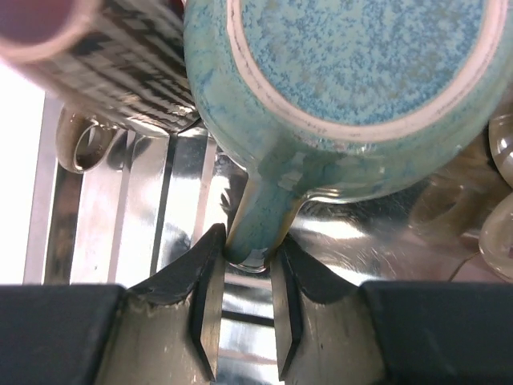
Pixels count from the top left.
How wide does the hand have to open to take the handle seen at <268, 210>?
19 mm
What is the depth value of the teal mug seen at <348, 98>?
76 mm
